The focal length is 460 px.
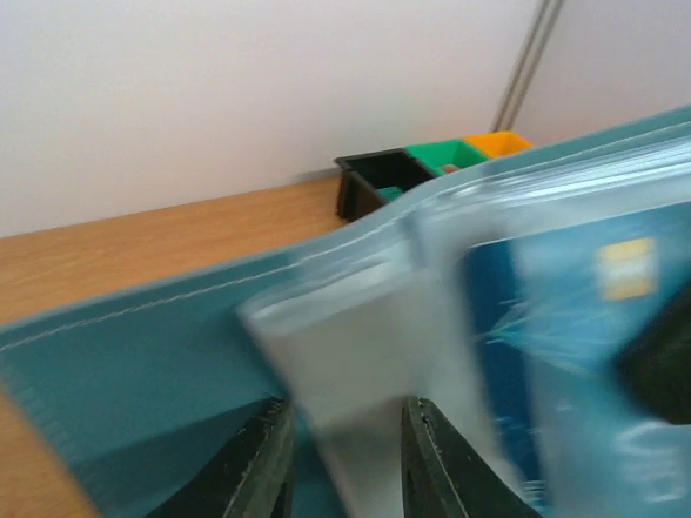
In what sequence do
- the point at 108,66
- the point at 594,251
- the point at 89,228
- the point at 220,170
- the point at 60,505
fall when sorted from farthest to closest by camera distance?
the point at 220,170, the point at 89,228, the point at 108,66, the point at 60,505, the point at 594,251

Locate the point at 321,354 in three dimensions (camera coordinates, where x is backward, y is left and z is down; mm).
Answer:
(-86, 5, 18)

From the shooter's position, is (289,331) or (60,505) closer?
(289,331)

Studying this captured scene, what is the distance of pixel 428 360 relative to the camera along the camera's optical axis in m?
0.090

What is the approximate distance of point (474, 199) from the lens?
0.262 ft

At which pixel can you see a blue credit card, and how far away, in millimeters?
[561,336], 83 millimeters

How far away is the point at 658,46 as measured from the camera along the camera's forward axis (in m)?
0.638

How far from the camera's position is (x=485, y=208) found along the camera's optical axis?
0.259ft

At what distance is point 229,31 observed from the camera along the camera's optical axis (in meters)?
0.518

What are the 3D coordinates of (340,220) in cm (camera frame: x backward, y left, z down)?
(-64.7, 0.7, -5.4)

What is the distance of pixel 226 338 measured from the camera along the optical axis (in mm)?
82

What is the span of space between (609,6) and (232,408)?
2.698 ft

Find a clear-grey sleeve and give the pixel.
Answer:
[349, 336]

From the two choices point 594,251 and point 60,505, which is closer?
point 594,251

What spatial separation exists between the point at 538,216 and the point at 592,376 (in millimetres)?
33

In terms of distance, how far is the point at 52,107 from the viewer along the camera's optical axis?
47.0cm

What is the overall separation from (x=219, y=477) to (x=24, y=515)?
363 mm

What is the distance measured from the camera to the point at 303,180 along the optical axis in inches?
27.98
